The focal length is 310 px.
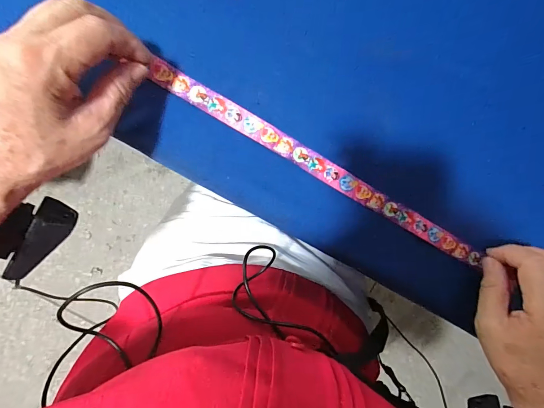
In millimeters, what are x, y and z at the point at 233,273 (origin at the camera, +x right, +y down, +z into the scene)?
(-47, 87, 394)

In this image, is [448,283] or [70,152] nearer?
[70,152]

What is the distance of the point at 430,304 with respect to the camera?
0.336m

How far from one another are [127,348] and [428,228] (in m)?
0.314

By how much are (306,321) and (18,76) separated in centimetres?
30.6

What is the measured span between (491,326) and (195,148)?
312mm

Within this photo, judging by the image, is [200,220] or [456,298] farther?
[200,220]

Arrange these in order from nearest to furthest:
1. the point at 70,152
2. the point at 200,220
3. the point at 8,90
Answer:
the point at 8,90, the point at 70,152, the point at 200,220

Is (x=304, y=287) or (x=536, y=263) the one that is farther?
(x=304, y=287)

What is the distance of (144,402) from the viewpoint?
6.49 inches

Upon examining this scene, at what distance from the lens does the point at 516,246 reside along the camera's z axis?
280 mm

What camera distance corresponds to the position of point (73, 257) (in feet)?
3.211

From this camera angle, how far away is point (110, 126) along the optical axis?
0.224 m

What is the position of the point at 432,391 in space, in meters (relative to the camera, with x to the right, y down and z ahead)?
(0.529, 0.616, 1.013)

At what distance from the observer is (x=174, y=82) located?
0.283 metres

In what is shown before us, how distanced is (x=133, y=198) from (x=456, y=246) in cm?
90.6

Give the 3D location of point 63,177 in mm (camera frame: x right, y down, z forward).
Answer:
(-621, -79, 957)

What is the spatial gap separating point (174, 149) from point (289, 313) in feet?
0.663

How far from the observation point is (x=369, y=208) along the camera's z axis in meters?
0.311

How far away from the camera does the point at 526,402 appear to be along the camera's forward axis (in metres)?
0.255

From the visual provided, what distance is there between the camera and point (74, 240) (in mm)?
973

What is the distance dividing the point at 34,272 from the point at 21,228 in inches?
36.17

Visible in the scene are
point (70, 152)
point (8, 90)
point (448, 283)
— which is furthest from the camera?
point (448, 283)
